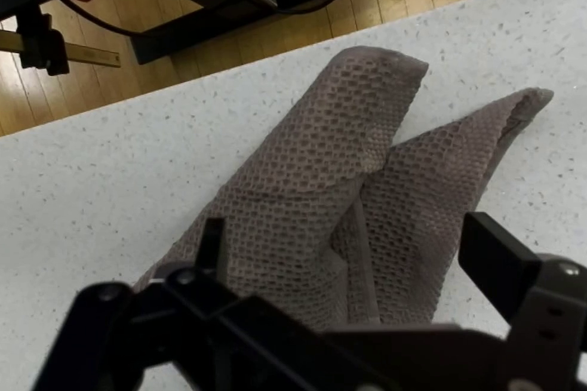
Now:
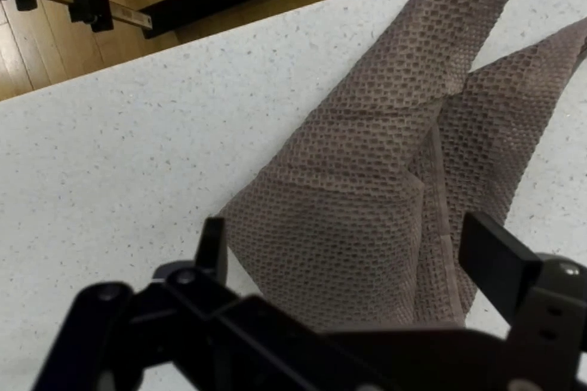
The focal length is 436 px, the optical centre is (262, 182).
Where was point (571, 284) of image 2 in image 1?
on the gripper
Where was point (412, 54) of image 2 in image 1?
[317, 133]
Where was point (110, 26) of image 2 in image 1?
[66, 69]
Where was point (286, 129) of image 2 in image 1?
[208, 198]
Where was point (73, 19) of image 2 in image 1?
[23, 65]
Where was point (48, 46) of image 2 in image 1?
hidden
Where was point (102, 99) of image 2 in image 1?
[23, 161]
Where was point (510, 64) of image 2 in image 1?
[432, 141]
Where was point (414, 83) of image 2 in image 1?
[320, 164]
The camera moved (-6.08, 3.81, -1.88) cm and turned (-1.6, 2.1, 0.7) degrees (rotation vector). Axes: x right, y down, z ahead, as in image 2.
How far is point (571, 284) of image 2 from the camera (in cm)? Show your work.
In image 1: it moves with the camera, so can't triangulate
Estimated depth ≈ 10.5 cm
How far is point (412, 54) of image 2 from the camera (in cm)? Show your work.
In image 1: (317, 133)
Lens distortion: small
Corrected for the turn = (317, 133) rotated by (1.6, -2.1, -0.7) degrees = (300, 120)
Disparity in x = 300 - 412 = -112 px
Pixels from centre = 300 - 262 = 38 px
Depth = (focal length × move right - pixels from centre × move ahead) / disparity = (436 × (-6.08) - 38 × (-1.88)) / (-112) = (-2650.88 - (-71.44)) / (-112) = -2579.44 / (-112) = 23.0 cm
